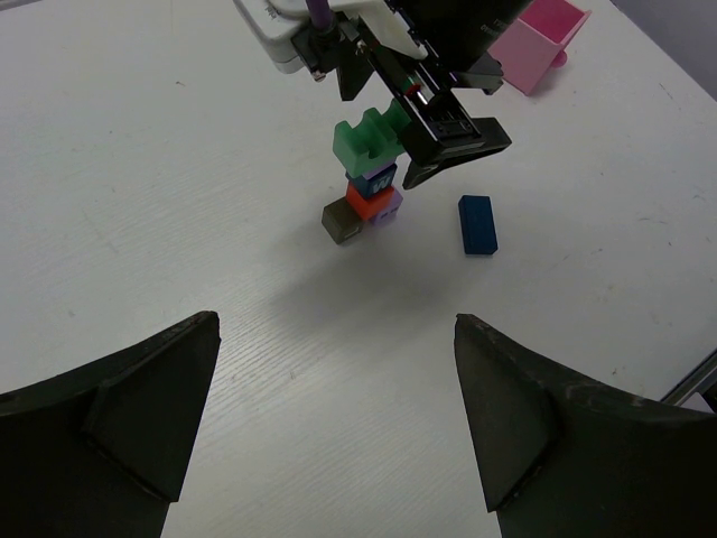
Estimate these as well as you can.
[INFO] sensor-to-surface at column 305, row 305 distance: 15.6 inches.
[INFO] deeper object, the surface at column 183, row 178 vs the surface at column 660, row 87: The surface at column 660, row 87.
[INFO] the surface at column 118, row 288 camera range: 14.9 inches.
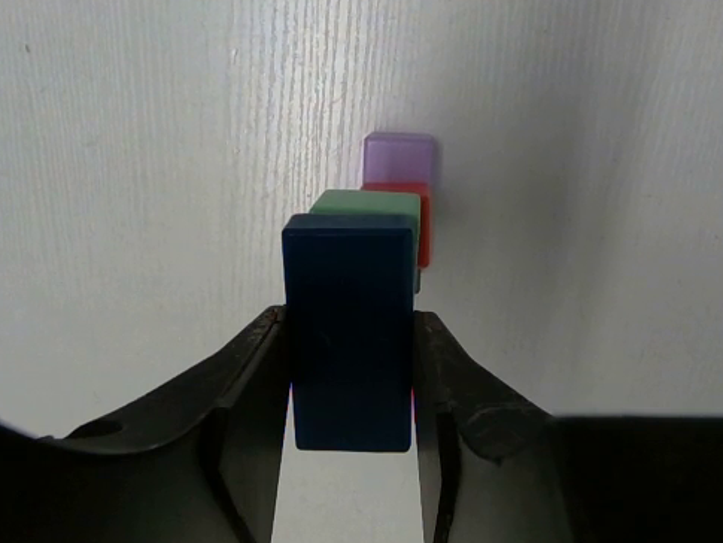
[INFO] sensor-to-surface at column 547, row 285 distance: 11.6 inches.
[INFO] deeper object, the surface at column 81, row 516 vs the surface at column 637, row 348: The surface at column 637, row 348.
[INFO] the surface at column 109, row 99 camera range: 11.3 inches.
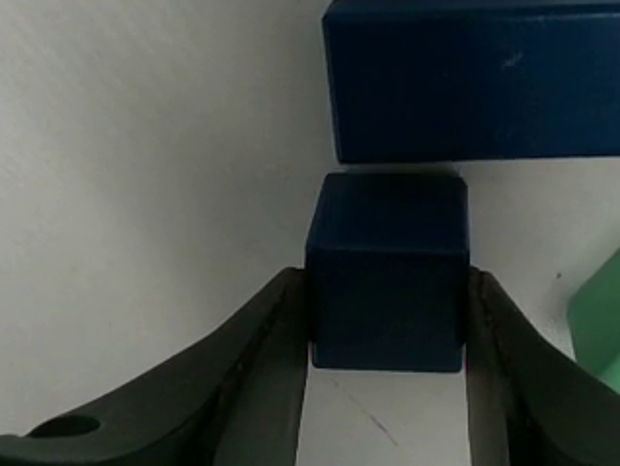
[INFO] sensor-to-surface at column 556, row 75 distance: 5.1 inches.
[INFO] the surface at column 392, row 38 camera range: 5.2 inches.
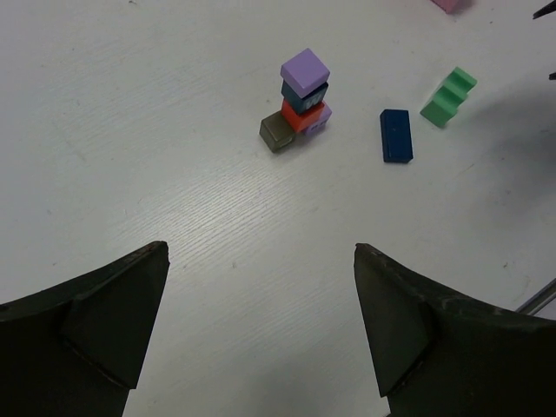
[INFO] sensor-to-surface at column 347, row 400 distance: 13.0 inches.
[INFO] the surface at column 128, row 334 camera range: 4.3 inches.
